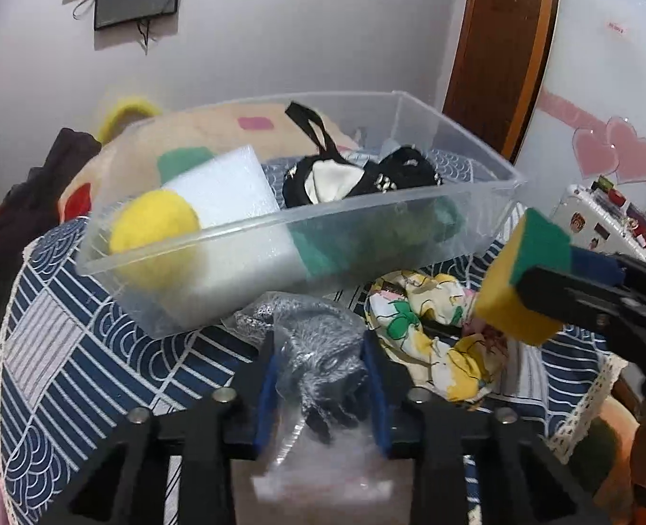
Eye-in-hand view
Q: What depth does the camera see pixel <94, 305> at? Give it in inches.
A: 6.0 in
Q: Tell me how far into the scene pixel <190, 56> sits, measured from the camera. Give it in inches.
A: 41.1 in
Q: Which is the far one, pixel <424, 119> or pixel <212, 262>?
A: Pixel <424, 119>
